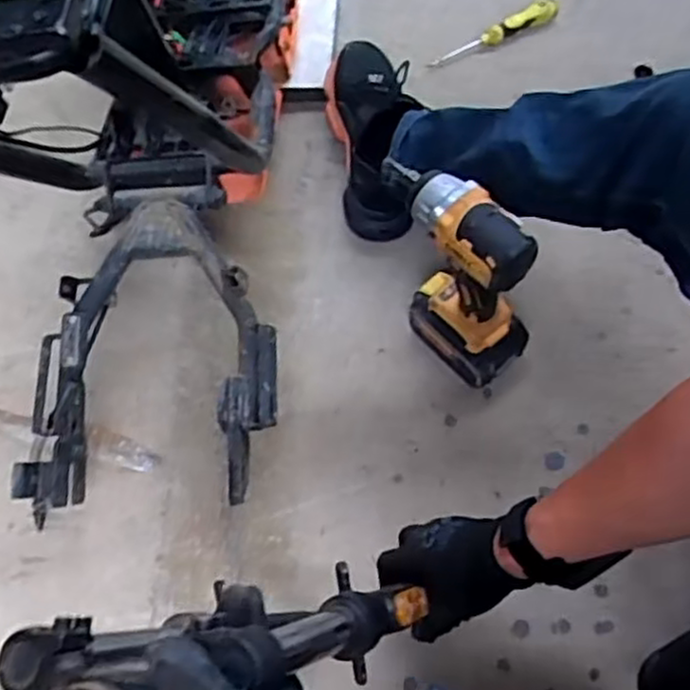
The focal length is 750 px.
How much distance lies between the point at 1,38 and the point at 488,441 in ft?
1.989

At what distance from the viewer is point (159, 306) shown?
3.090 ft

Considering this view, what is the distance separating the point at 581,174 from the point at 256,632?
1.579ft

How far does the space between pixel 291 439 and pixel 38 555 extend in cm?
29.5

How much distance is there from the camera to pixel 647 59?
102.8cm

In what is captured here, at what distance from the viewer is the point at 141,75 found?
1.696 feet

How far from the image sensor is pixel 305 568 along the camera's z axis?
2.573 ft

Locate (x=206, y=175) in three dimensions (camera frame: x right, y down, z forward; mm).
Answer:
(-152, -185, 818)

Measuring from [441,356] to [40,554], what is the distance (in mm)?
486

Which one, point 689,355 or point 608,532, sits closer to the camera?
point 608,532

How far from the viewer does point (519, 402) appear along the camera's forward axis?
0.840 metres

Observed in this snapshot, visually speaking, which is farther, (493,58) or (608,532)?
(493,58)

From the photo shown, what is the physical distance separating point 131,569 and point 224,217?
43.5cm

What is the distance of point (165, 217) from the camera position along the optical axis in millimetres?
808

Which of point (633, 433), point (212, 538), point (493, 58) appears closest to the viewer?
point (633, 433)

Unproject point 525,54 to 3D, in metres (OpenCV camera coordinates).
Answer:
(0.256, -0.411, 1.039)

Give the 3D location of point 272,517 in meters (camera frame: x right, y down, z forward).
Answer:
(-0.078, 0.185, 0.816)

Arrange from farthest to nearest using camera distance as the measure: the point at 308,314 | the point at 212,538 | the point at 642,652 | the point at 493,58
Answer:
the point at 493,58
the point at 308,314
the point at 212,538
the point at 642,652

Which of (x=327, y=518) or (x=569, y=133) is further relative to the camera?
(x=327, y=518)

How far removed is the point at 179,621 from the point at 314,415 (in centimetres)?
32.1

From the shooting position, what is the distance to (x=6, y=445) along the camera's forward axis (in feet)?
2.850

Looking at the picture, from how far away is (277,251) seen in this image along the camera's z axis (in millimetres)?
950

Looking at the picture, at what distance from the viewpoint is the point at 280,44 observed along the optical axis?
0.974 meters
